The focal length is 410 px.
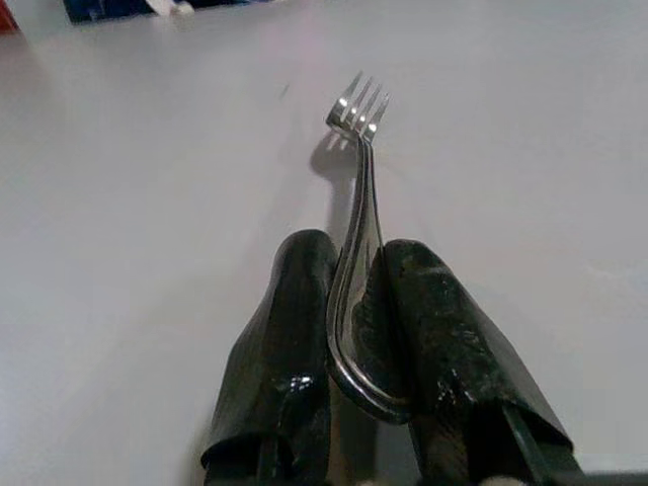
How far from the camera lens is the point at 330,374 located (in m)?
0.068

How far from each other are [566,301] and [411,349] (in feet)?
0.188

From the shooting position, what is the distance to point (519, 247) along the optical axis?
0.117 meters

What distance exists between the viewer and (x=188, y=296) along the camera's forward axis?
4.57 inches

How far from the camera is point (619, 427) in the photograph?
0.249ft

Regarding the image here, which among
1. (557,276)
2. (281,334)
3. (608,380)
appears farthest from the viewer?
(557,276)

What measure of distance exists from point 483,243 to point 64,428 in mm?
115

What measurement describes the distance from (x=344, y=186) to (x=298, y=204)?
0.019 meters

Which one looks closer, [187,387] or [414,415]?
[414,415]

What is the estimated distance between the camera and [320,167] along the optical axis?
16.7 cm

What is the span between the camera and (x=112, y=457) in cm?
8.3

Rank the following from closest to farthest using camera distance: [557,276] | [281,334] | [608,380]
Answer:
[281,334]
[608,380]
[557,276]

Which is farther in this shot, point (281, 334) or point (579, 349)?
point (579, 349)

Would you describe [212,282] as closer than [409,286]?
No

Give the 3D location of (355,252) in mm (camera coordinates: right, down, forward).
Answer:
(7, 3, 95)

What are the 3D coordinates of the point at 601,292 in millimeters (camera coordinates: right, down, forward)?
(69, 13, 103)

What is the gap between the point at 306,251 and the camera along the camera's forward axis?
0.086 meters

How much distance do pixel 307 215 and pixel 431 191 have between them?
44 millimetres

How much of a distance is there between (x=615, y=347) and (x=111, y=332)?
0.401ft

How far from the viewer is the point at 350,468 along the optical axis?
76 millimetres

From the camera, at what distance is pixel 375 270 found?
0.298 feet

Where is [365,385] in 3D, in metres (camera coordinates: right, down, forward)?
(0.007, 0.024, 0.067)

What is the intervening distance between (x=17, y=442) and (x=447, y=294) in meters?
0.096
